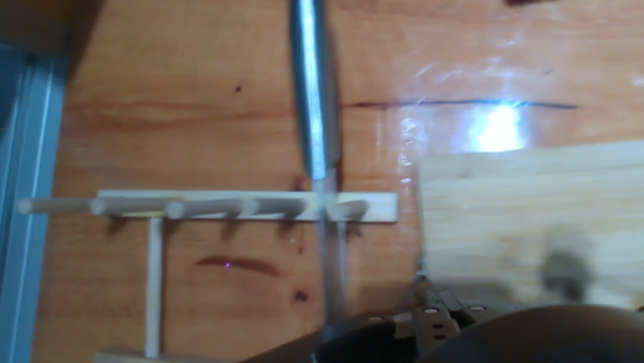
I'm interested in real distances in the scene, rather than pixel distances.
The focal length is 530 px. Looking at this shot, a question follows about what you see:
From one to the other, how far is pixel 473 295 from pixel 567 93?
0.15 meters

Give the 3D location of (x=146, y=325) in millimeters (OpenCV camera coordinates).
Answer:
(-127, 105, 392)

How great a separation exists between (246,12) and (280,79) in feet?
0.19

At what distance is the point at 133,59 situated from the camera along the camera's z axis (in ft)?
1.35

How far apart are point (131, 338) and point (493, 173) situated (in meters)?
0.28

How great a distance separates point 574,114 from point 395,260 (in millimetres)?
151

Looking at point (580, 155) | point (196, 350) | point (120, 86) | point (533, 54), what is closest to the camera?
point (580, 155)

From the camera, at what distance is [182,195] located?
0.39m

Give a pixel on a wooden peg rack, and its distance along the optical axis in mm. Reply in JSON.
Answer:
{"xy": [214, 208], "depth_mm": 310}

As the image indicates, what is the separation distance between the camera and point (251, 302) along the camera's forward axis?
0.38 m

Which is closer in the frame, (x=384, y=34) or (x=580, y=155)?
(x=580, y=155)

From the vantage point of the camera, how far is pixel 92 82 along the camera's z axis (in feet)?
1.37

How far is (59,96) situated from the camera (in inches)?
16.63

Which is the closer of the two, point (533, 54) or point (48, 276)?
point (533, 54)

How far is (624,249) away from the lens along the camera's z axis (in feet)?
1.03

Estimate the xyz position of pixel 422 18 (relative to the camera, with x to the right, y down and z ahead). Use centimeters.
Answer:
(7.0, -11.3, 36.6)

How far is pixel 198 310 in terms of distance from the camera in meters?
0.39

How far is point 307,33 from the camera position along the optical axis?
0.887ft
